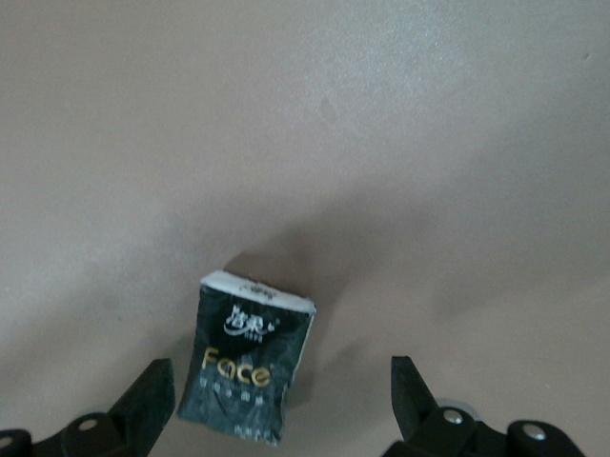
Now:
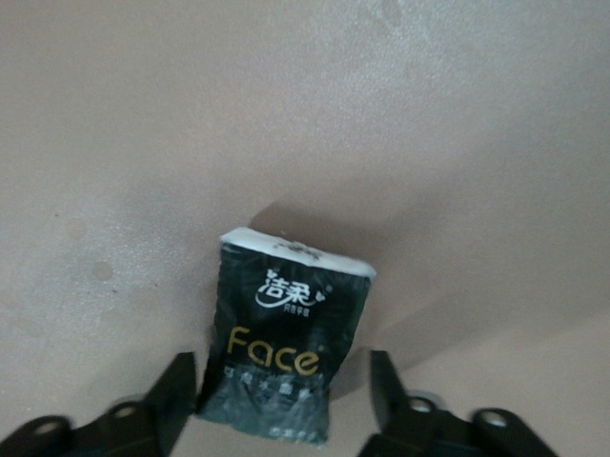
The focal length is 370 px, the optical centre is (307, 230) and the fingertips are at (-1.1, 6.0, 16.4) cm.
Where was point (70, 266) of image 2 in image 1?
[85, 298]
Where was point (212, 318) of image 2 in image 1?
[192, 341]
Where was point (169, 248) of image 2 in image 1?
[162, 286]
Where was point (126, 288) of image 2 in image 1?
[128, 315]
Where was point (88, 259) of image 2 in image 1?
[99, 293]
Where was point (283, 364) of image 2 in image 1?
[243, 377]
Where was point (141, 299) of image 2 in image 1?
[140, 324]
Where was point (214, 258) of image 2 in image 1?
[197, 293]
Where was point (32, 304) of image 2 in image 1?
[54, 327]
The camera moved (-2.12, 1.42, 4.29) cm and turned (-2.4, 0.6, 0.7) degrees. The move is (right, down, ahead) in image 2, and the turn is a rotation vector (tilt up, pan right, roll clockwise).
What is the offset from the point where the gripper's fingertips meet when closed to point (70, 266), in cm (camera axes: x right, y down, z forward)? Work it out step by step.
Same point in image 1: (85, 298)
Lens distortion: small, but there's too little parallax to triangulate reliably
Estimated depth ≈ 14.9 cm
Right of the camera ≈ -9.7 cm
Down from the camera ≈ 1.5 cm
Offset = (right, down, depth) - fingertips = (-9.7, 1.5, 14.9) - (-1.1, 6.0, 16.4) = (-8.6, -4.5, -1.5) cm
Would the fingertips close on that exact spot? no
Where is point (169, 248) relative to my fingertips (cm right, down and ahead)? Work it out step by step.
Same point in image 1: (162, 286)
Lens distortion: small
With the camera's turn undone = (162, 286) rotated by (2.4, -0.6, -0.7) degrees = (159, 272)
Shift in y = 272 - 248 = 24 px
Pixels from centre = 272 - 230 = 42 px
Depth = (focal length * move down - pixels from centre * move ahead) / shift = (370 * 1.42 - 42 * 4.29) / 24 = (525.4 - 180.18) / 24 = 345.22 / 24 = 14.4 cm
Right of the camera = (x - centre x) * depth / focal length = (169 - 307) * 14.4 / 370 = -5.4 cm
Down from the camera = (y - centre y) * depth / focal length = (248 - 230) * 14.4 / 370 = 0.7 cm
Offset = (right, down, depth) - fingertips = (-5.4, 0.7, 14.4) - (-1.1, 6.0, 16.4) = (-4.3, -5.3, -2.0) cm
Would the fingertips close on that exact spot? no
